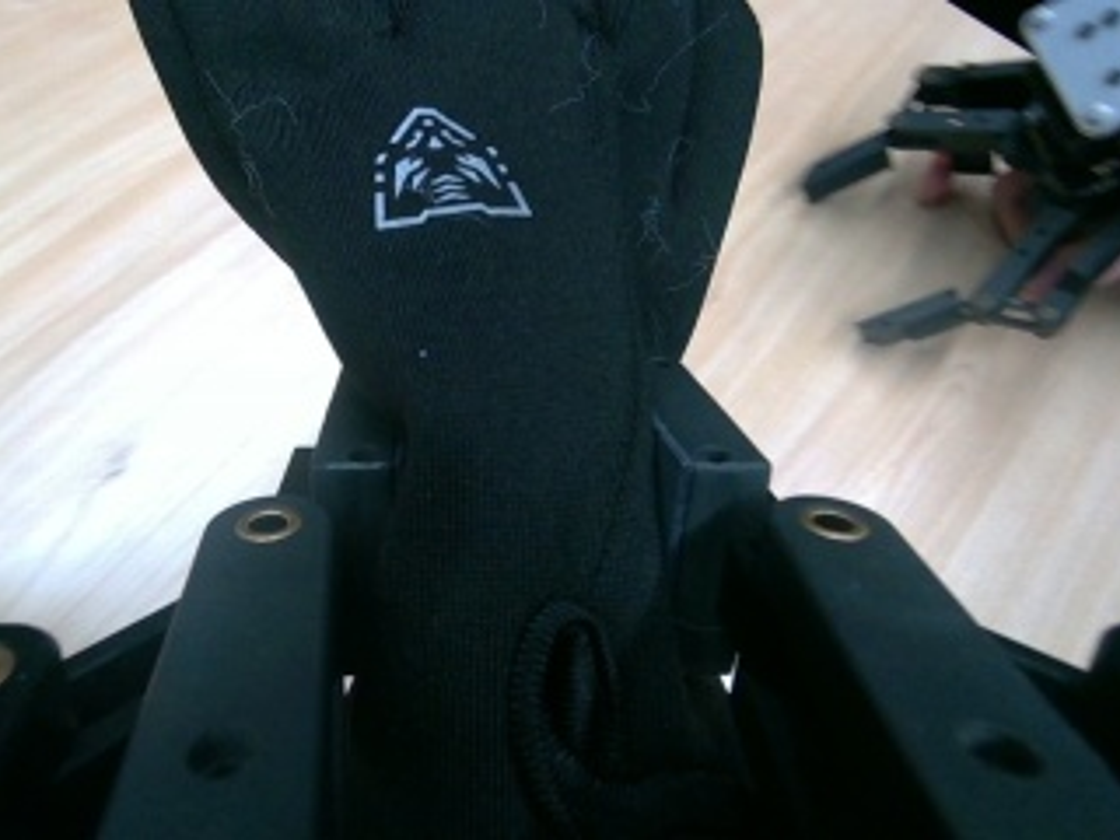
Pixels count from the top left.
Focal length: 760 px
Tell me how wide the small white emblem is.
0.6 in
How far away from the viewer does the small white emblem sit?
3.6 in
